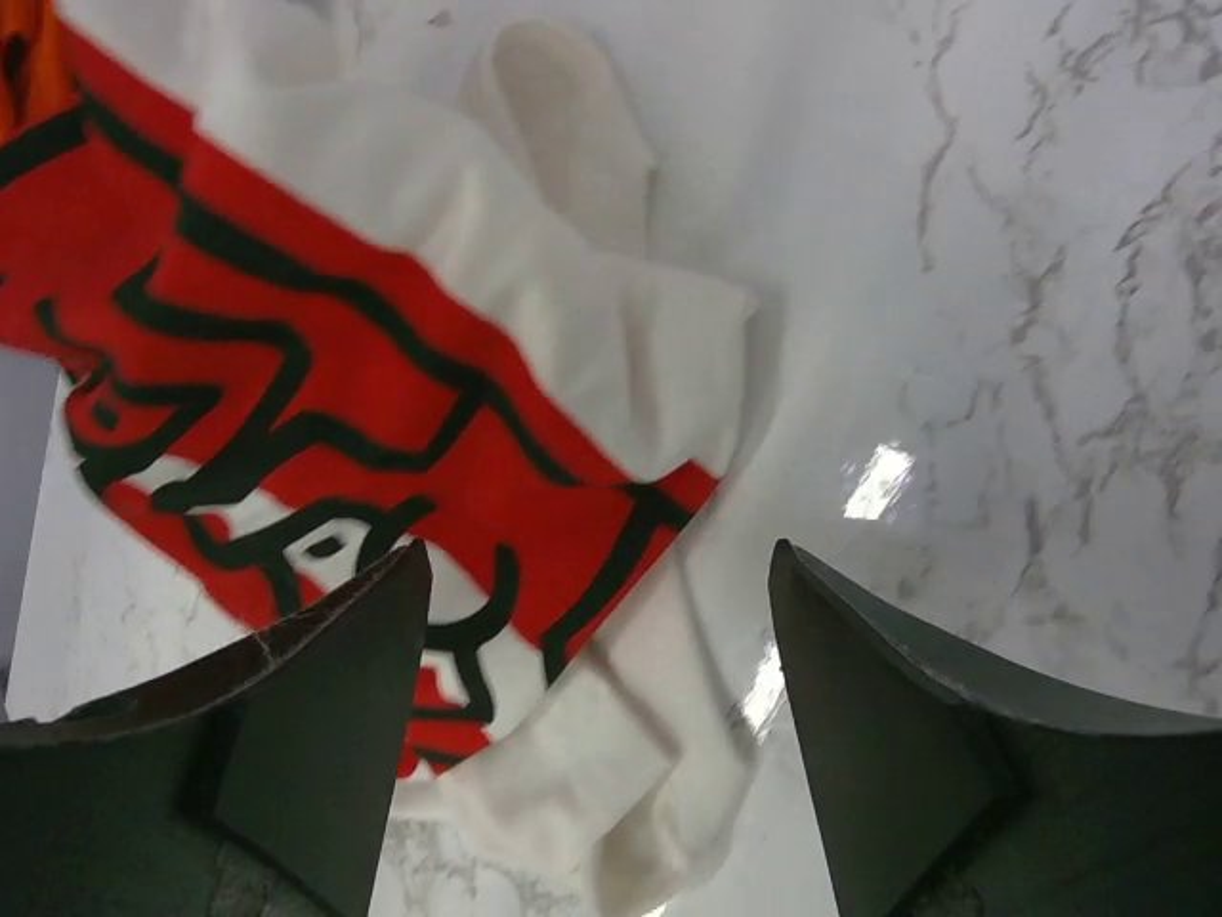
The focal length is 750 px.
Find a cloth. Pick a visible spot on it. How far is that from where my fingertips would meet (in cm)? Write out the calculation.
Where the fingertips would meet: pixel (597, 565), depth ≈ 14.9 cm
Cloth: pixel (350, 319), depth ≈ 15.2 cm
Forward = object depth - fingertip depth = 15.2 - 14.9 = 0.3 cm
Right of the fingertips ≈ -5.0 cm
Down from the fingertips ≈ -4.9 cm
Total distance = √(forward² + right² + down²) = √(0.3² + (-5.0)² + (-4.9)²) = 7.0 cm
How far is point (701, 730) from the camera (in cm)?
18.4
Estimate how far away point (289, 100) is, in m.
0.13
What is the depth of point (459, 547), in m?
0.18
